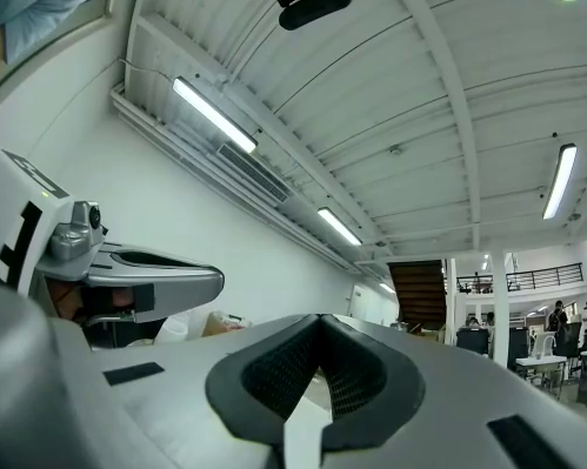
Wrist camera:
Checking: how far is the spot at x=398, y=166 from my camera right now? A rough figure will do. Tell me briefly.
It's roughly 6 ft from the lens.
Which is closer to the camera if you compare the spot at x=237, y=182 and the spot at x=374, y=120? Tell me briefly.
The spot at x=374, y=120 is in front.
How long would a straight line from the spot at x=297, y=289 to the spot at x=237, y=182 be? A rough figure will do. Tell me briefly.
Close to 8 ft.
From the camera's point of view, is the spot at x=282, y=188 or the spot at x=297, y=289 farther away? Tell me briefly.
The spot at x=297, y=289, I'd say.
